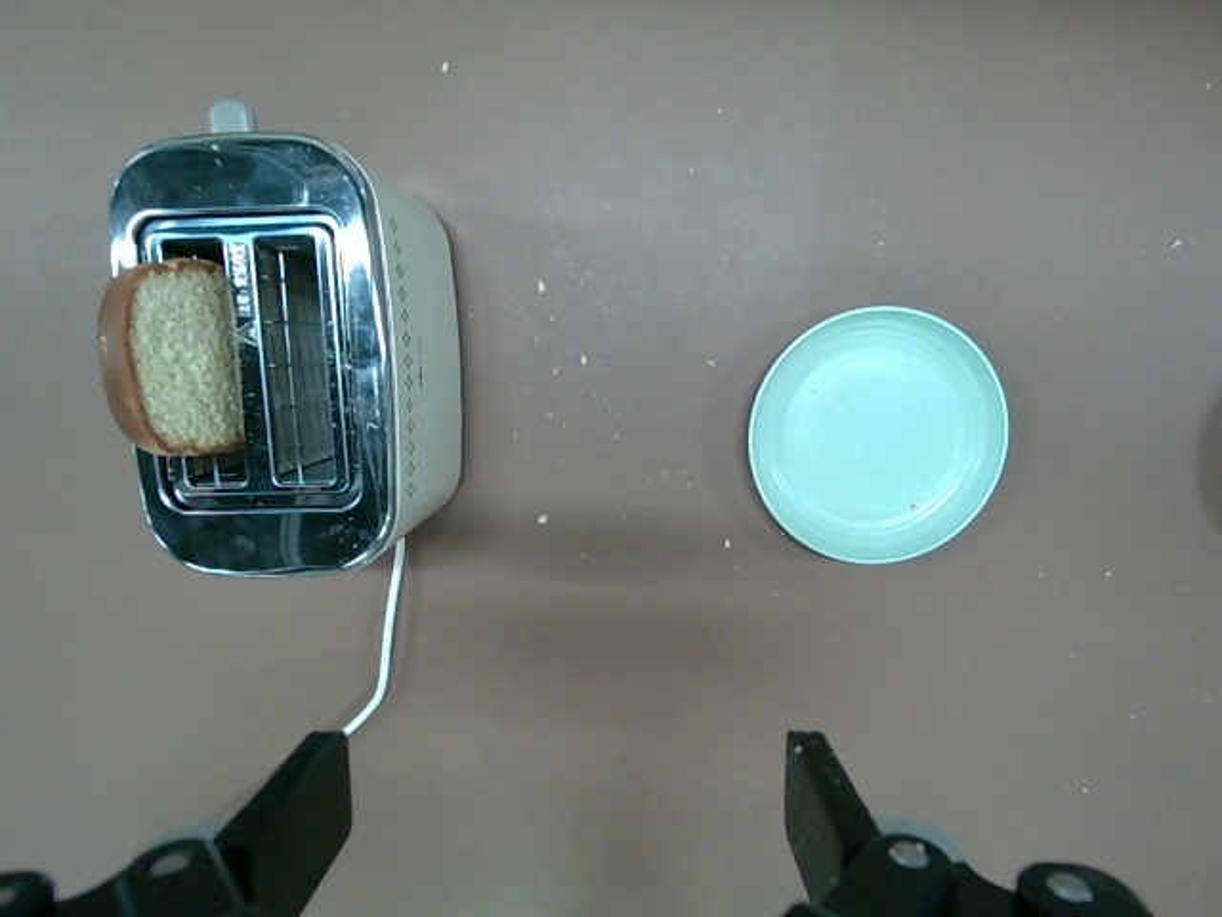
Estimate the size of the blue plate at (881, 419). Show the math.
Real span ≈ 19.6 cm
Edges: (749, 434), (1007, 434)
Span in pixels = 1007 − 749 = 258 px
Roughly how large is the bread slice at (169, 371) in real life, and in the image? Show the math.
Real span ≈ 9.9 cm
Edges: (160, 262), (177, 452)
Span in pixels = √((177 − 160)² + (452 − 262)²) = 191 px
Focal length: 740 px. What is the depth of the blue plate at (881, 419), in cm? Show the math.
Distance = focal length × real span / span in pixels = 740 × 19.6 / 258 = 56.2 cm
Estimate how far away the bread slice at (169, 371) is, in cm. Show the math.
Distance = focal length × real span / span in pixels = 740 × 9.9 / 191 = 38.4 cm
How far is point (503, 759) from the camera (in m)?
0.635
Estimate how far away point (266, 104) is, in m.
0.560
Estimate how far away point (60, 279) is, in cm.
58.4
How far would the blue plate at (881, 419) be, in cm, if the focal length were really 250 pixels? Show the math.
Distance = focal length × real span / span in pixels = 250 × 19.6 / 258 = 19.0 cm
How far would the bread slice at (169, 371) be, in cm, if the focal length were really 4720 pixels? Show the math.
Distance = focal length × real span / span in pixels = 4720 × 9.9 / 191 = 244.6 cm
